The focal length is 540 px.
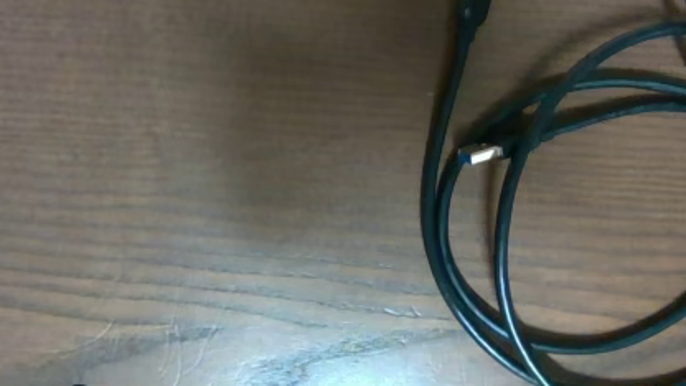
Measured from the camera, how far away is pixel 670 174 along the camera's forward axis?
0.228 metres

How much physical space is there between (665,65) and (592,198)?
66 mm

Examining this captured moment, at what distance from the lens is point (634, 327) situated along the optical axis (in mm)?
227

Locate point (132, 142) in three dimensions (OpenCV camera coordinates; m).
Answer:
(-0.086, -0.020, 0.227)

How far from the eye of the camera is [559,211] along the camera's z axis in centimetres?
22.8

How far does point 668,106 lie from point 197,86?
0.660 ft

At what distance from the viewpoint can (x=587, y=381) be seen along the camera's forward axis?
0.745 feet

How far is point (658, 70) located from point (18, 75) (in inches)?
10.59

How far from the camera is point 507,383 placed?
227 mm

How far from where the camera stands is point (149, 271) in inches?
8.93

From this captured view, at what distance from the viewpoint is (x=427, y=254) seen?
0.737 ft

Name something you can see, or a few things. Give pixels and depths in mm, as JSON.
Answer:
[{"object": "gold-tipped plug", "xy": [479, 149], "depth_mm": 220}]

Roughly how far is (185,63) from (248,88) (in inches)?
1.07

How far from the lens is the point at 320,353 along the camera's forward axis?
22.7 centimetres

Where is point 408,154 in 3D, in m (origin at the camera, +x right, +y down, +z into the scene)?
(0.028, -0.016, 0.228)
